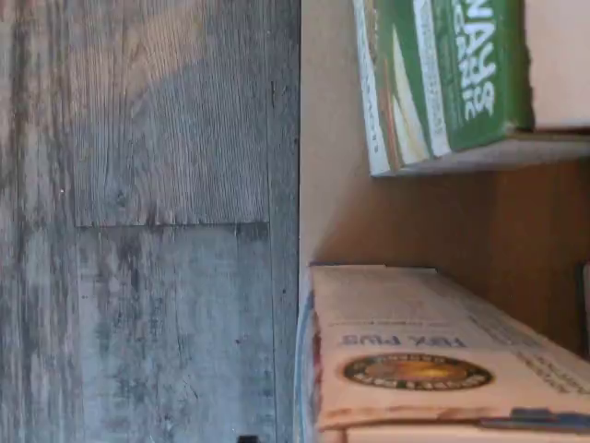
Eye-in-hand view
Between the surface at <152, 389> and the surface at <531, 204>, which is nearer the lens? The surface at <531, 204>
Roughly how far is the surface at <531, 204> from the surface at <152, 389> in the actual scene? 26.8 cm
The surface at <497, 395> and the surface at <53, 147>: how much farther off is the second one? 27.4 cm
